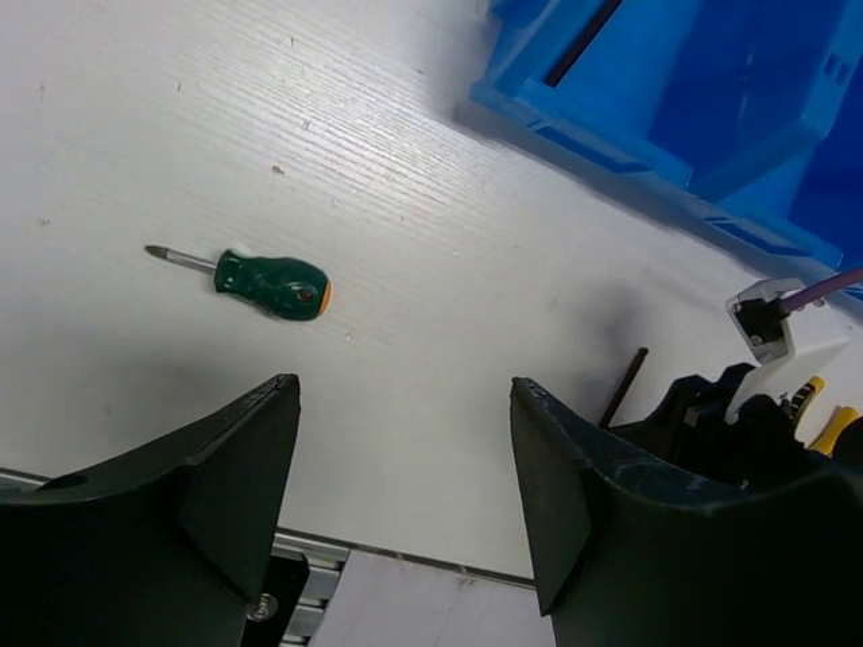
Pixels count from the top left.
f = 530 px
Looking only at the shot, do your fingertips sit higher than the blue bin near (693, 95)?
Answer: no
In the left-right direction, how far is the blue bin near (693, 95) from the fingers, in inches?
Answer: 7 in right
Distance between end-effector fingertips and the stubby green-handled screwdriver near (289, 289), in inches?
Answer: 6 in
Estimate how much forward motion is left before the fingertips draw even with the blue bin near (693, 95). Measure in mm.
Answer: 249 mm
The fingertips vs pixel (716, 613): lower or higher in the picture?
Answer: higher
